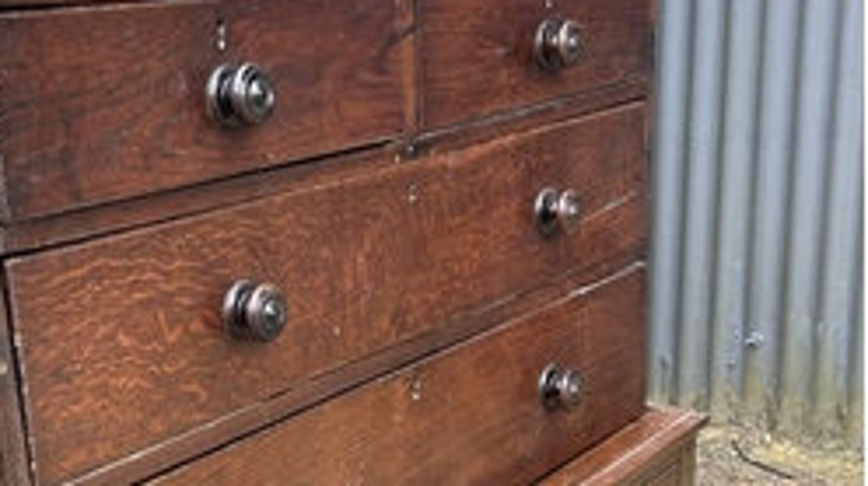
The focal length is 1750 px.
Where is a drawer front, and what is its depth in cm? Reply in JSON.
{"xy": [323, 267], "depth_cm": 180.3}
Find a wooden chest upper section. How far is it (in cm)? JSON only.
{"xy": [134, 288], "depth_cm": 161.0}
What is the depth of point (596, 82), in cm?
217.4
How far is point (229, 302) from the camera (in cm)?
169.0
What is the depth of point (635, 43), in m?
2.229
